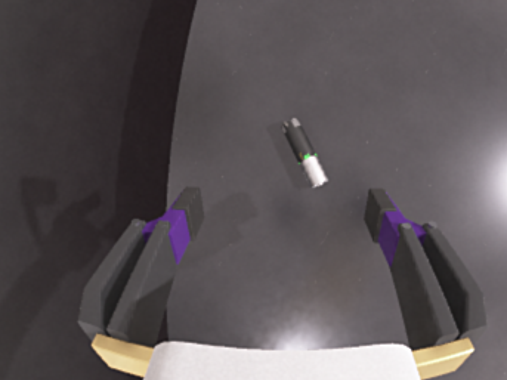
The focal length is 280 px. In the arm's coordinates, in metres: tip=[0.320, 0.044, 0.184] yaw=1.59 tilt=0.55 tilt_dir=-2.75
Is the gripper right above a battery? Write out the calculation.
Battery: pixel (303, 153)
Spot straight below the gripper: (307, 201)
Offset right in the image ~ -0.001 m
Offset up in the image ~ 0.043 m
Image right, in the arm's axes = (cos(yaw), sin(yaw)) = (cos(1.59), sin(1.59)) = (-0.019, 1.000)
Image up, in the arm's axes = (-sin(yaw), cos(yaw)) = (-1.000, -0.019)
Move = offset right * image right + offset up * image up = -0.001 * (-0.019, 1.000) + 0.043 * (-1.000, -0.019) = (-0.043, -0.002) m
New position = tip + move = (0.320, 0.044) + (-0.043, -0.002) = (0.277, 0.042) m
Distance to move = sqrt((-0.043)**2 + (-0.002)**2) = 0.043 m
Lined up (within 0.02 m)? 0.043 >= 0.02, so no
